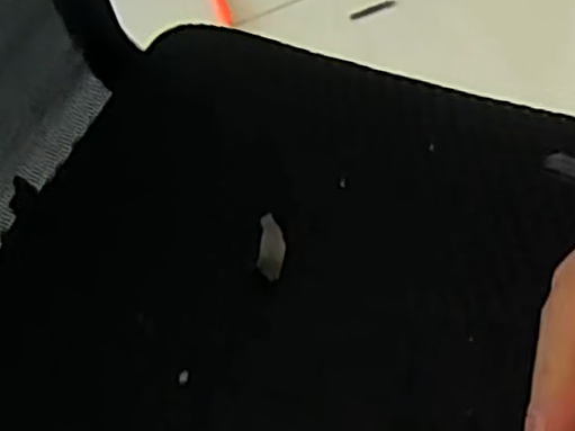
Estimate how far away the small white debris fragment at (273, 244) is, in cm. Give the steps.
Opposite edges: (272, 215), (266, 280)
Real size ≈ 2.8 cm
Size in the image = sqrt((272 - 266)^2 + (280 - 215)^2) = 65 px
Focal length ≈ 820 px
Depth = focal length * real size / size in the image = 820 * 2.8 / 65 = 35.3 cm
